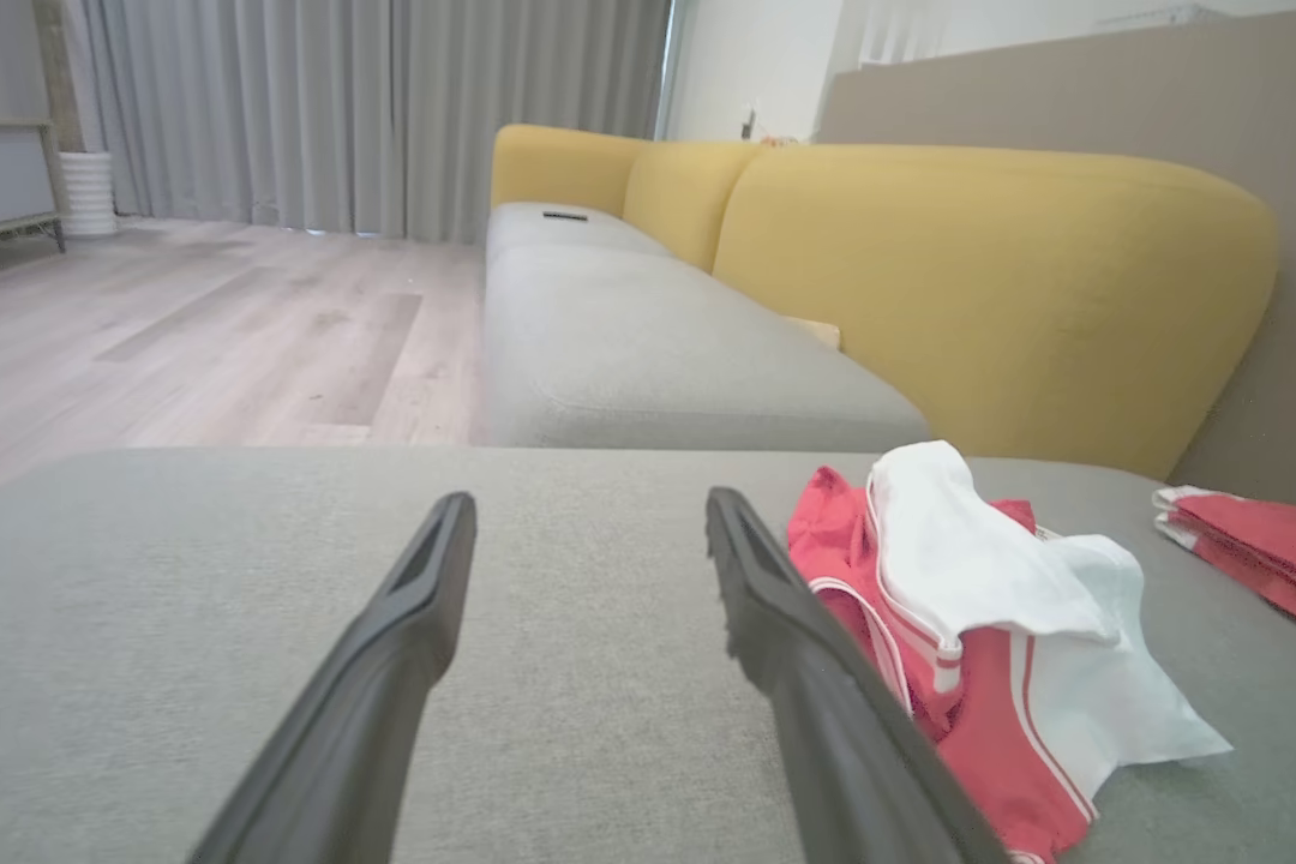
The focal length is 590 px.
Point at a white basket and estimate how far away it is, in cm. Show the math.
Pixel: (88, 166)
Opposite edges: (87, 154), (90, 236)
Apparent size = √((90 - 87)² + (236 - 154)²) = 82 px
Real size ≈ 34.9 cm
Depth = focal length · real size / apparent size = 590 · 34.9 / 82 = 251.1 cm
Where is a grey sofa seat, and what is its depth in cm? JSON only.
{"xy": [637, 355], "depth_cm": 75.9}
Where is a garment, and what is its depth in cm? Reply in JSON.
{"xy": [995, 619], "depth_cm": 23.0}
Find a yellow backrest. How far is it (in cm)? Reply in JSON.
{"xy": [1037, 283], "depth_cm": 68.9}
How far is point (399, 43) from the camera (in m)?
3.108
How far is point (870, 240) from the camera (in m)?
1.005
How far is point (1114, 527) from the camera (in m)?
0.453
